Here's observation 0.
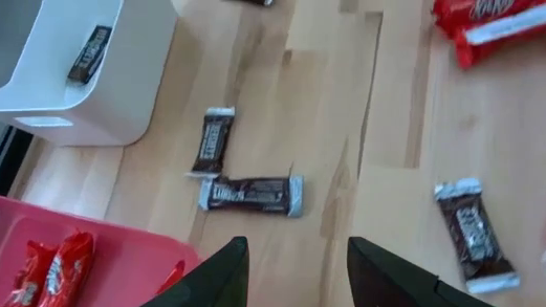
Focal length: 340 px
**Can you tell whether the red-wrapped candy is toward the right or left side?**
left

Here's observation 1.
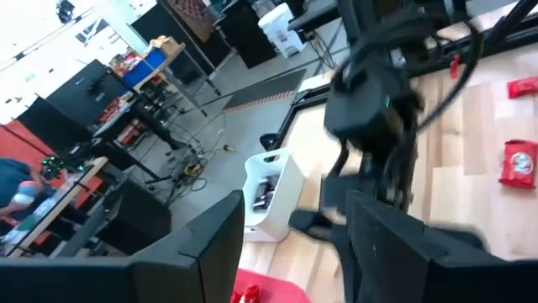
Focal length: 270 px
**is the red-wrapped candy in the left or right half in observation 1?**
right

